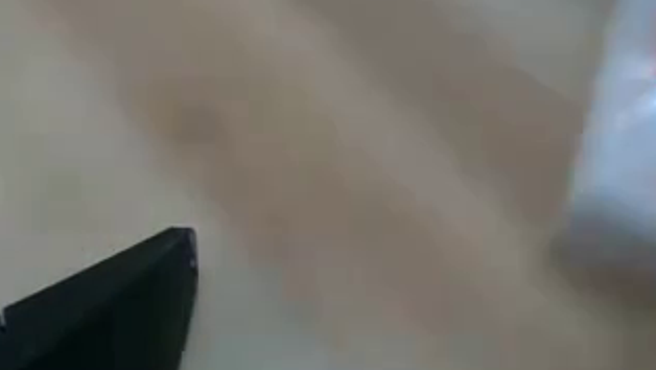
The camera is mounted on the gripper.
- Checking: how far is point (x=239, y=126) from my camera right now in inches? No need to be exact. Number only.
= 5
- How far does point (x=337, y=67) lie from the point of view of this shot in inches? No need to be exact. Number only.
= 6
- Who is nearer to the camera, point (x=349, y=19) or point (x=525, y=258)?
= point (x=525, y=258)
